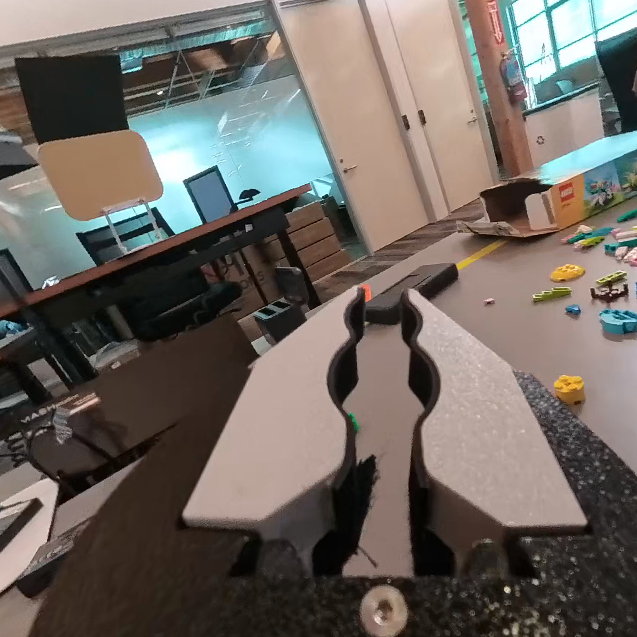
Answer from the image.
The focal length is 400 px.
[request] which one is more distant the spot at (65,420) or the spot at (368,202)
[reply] the spot at (368,202)
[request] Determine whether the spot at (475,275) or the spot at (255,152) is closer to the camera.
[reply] the spot at (475,275)
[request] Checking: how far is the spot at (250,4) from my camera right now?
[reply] 3.70 m
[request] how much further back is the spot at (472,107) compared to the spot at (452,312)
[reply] 4.37 m
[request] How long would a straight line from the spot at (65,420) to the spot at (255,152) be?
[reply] 3.86 m
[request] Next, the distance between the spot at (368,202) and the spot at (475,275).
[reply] 4.09 m
